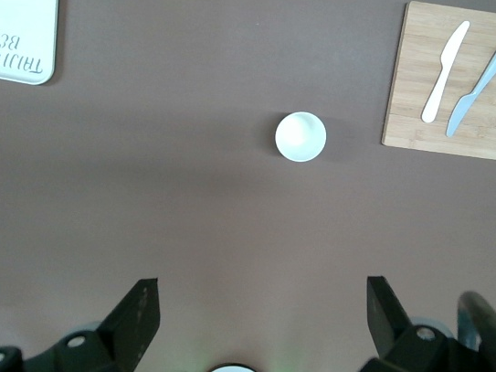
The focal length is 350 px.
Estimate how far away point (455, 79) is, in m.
0.595
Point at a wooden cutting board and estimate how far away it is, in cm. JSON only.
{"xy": [494, 130], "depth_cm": 61.4}
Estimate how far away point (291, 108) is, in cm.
60.9
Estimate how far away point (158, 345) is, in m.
0.689
